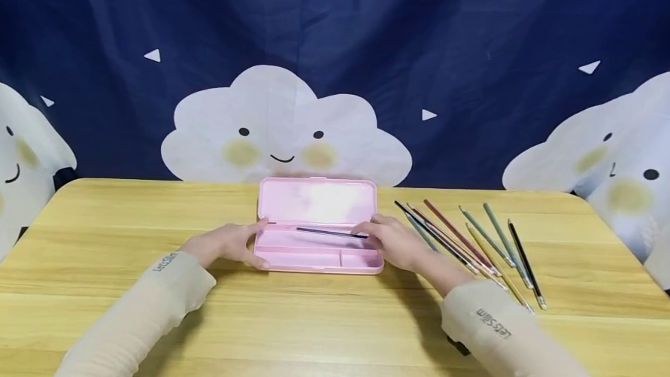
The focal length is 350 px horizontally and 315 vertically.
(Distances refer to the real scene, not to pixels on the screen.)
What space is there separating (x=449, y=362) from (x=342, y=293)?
0.158m

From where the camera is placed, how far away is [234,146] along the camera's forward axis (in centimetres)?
61.1

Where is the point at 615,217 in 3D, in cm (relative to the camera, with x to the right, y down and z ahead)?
(46.1, 5.3, 66.0)

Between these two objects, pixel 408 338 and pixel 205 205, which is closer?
pixel 408 338

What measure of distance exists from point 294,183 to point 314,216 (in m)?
0.071

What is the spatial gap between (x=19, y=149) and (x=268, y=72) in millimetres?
450

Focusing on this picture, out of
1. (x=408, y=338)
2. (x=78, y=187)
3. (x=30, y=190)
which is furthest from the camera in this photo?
(x=78, y=187)

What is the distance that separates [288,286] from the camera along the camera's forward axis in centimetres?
51.5

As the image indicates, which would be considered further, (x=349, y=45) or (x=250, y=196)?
(x=250, y=196)

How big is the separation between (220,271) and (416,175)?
0.402 meters

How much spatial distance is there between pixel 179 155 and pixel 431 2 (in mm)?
474

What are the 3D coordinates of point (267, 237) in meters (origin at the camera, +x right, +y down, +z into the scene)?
(-0.110, 0.088, 0.562)

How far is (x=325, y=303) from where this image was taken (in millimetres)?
503

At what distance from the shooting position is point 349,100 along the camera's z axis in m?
0.566

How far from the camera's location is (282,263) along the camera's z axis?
524 mm

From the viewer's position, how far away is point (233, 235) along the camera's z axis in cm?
48.1

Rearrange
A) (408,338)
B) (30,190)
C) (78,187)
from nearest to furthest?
(408,338) < (30,190) < (78,187)

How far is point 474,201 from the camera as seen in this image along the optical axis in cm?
69.5

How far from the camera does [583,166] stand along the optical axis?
0.712m

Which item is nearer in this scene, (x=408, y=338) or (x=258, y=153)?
(x=408, y=338)

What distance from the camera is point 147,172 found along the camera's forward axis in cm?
64.5

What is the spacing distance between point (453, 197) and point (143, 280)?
1.814ft

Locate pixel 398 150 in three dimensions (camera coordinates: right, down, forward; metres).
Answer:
(0.110, -0.075, 0.649)
